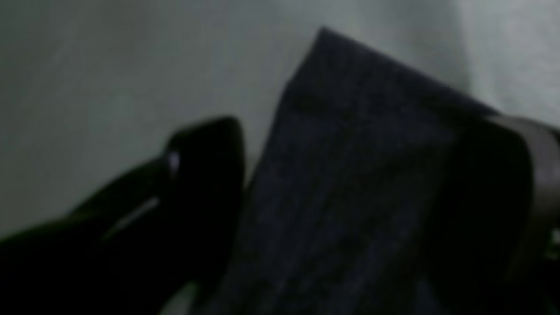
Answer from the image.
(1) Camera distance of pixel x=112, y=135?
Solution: 14.1 centimetres
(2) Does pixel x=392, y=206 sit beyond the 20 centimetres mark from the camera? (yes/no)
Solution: no
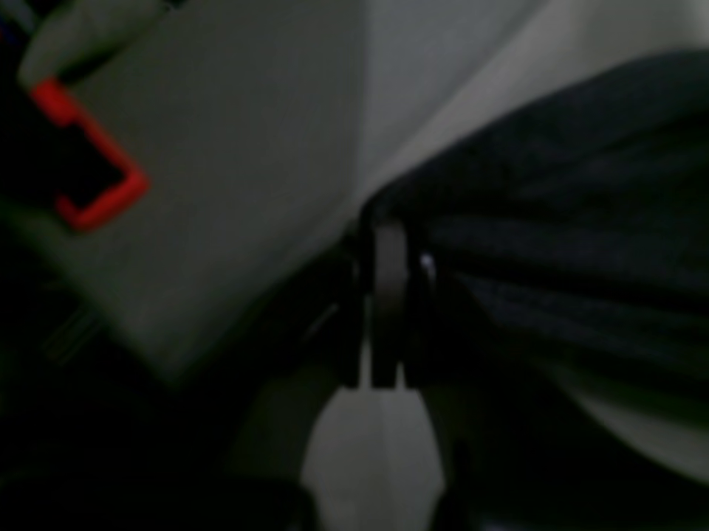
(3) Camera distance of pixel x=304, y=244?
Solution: 15.5 centimetres
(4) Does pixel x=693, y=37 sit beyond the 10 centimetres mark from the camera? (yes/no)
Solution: yes
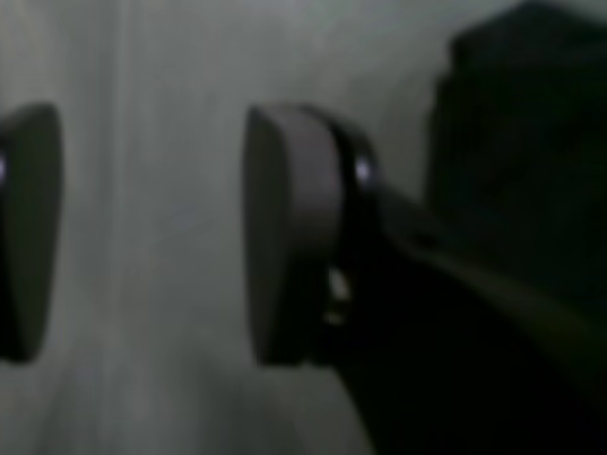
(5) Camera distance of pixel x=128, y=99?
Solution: 17.9 centimetres
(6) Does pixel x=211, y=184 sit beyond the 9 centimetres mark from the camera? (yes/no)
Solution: yes
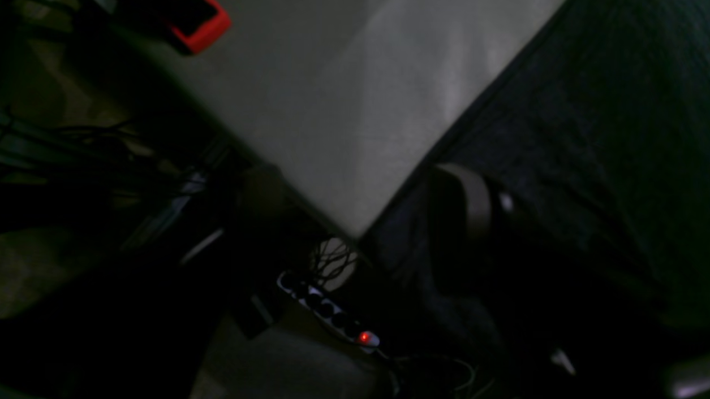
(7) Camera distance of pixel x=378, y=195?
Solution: 16.6 centimetres
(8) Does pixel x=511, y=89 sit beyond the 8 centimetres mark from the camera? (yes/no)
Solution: yes
